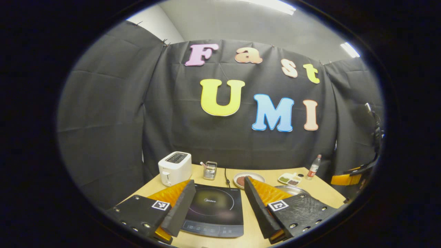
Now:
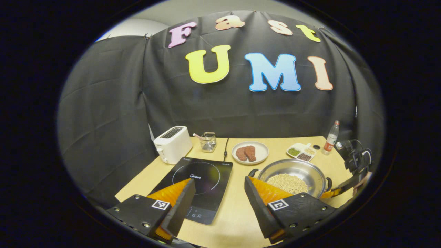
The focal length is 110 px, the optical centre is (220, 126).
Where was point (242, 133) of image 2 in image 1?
[237, 165]
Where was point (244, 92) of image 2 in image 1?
[246, 129]
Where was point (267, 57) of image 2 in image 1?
[271, 99]
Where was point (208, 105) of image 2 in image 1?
[211, 135]
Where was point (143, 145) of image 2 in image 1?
[132, 162]
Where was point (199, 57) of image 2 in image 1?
[214, 87]
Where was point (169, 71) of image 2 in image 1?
[180, 92]
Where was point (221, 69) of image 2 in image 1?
[232, 104]
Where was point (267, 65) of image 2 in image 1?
[270, 107]
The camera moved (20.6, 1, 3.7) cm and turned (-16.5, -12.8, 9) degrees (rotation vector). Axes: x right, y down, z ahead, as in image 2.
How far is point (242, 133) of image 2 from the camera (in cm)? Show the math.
Same point in image 1: (237, 165)
Lens distortion: too large to triangulate
Depth ≈ 83.8 cm
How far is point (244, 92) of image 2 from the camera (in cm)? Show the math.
Same point in image 1: (246, 129)
Lens distortion: too large to triangulate
Depth ≈ 71.3 cm
